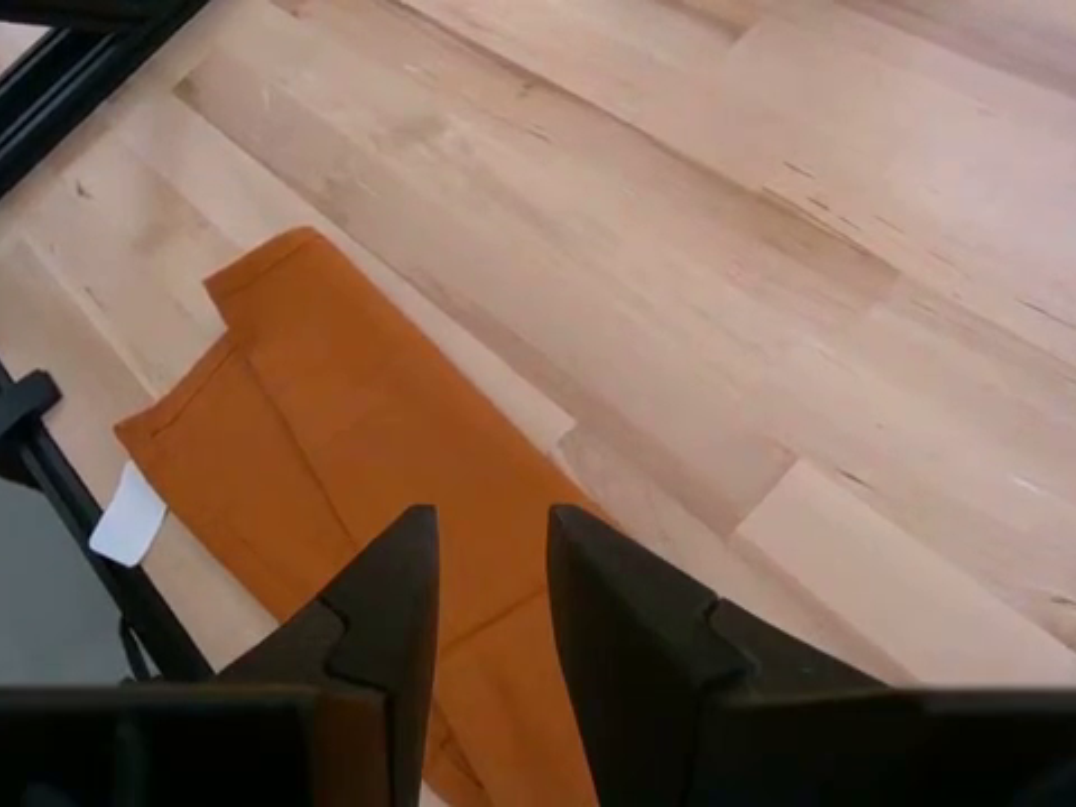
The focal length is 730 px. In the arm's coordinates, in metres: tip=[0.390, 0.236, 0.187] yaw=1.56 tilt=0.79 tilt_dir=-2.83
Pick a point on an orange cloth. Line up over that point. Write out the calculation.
Orange cloth: at (321, 427)
Going straight down, the gripper lands at: (615, 633)
Offset right in the picture ≈ -0.133 m
Offset up in the picture ≈ 0.100 m
Picture right, in the arm's axes = (cos(yaw), sin(yaw)) = (cos(1.56), sin(1.56)) = (0.011, 1.000)
Picture up, in the arm's axes = (-sin(yaw), cos(yaw)) = (-1.000, 0.011)
Move = offset right * picture right + offset up * picture up = -0.133 * (0.011, 1.000) + 0.100 * (-1.000, 0.011) = (-0.101, -0.132) m
New position = tip + move = (0.390, 0.236) + (-0.101, -0.132) = (0.289, 0.104) m
Distance to move = sqrt((-0.101)^2 + (-0.132)^2) = 0.166 m
Lined up already (within 0.02 m)? 0.166 >= 0.02, so no
